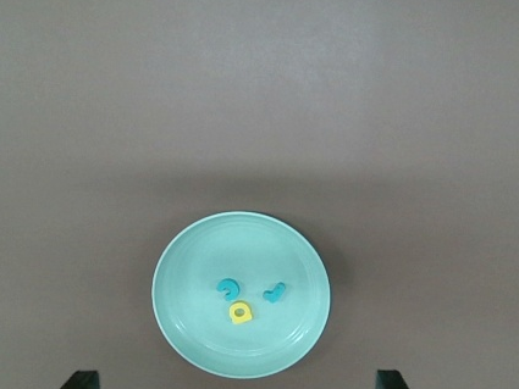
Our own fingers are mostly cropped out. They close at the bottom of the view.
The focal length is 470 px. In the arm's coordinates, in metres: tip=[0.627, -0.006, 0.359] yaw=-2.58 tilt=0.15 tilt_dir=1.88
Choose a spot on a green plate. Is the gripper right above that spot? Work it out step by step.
Green plate: at (241, 294)
Spot straight below the gripper: (271, 183)
Error right in the image ~ -0.036 m
Error up in the image ~ -0.127 m
Image right, in the arm's axes = (cos(yaw), sin(yaw)) = (cos(-2.58), sin(-2.58)) = (-0.846, -0.533)
Image up, in the arm's axes = (-sin(yaw), cos(yaw)) = (0.533, -0.846)
Move = error right * image right + error up * image up = -0.036 * (-0.846, -0.533) + (-0.127) * (0.533, -0.846) = (-0.037, 0.127) m
New position = tip + move = (0.627, -0.006) + (-0.037, 0.127) = (0.590, 0.121) m
Distance to move = sqrt((-0.037)**2 + 0.127**2) = 0.132 m
Lined up (within 0.02 m)? 0.132 >= 0.02, so no
